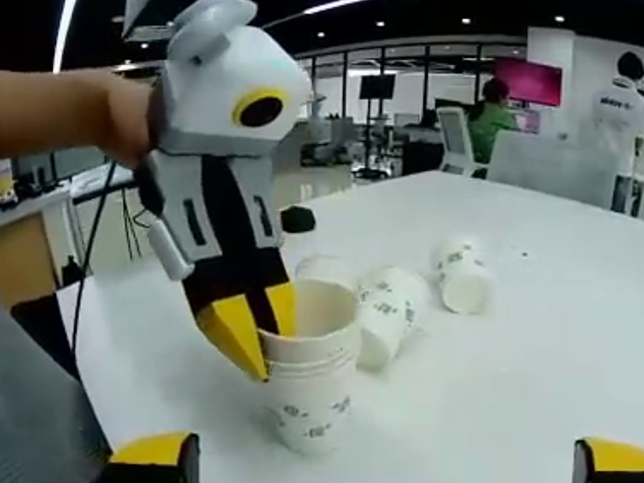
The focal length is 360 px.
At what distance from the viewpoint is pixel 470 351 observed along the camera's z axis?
12.49 inches

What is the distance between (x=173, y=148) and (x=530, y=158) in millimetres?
1165

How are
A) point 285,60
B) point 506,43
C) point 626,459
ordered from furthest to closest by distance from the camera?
point 506,43 > point 285,60 > point 626,459

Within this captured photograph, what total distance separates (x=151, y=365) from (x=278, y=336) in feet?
0.714

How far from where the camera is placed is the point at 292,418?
0.680 feet

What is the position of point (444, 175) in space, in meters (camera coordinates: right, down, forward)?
(0.421, -0.235, 1.198)

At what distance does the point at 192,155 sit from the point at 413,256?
41.3cm

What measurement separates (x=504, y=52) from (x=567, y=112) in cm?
141.8

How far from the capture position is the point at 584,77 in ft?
11.438

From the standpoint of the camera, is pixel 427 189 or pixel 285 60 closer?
pixel 285 60

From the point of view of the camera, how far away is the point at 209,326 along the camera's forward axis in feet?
0.569

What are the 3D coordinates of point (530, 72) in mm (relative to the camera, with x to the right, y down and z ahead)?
(1643, -1450, 2394)

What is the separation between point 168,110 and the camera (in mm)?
163

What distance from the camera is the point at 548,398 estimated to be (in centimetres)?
24.3

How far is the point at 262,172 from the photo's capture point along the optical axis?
22.9 cm

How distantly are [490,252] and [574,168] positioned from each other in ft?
2.227

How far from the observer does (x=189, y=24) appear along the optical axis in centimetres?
14.5

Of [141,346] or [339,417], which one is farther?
[141,346]

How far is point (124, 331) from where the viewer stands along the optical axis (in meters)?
0.374

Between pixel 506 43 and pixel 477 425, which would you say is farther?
pixel 506 43

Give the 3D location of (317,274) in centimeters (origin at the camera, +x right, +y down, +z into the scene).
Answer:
(-0.4, 3.2, 35.0)

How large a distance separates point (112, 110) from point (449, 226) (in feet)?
2.012

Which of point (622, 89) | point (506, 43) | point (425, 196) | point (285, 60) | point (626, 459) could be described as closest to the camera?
point (626, 459)
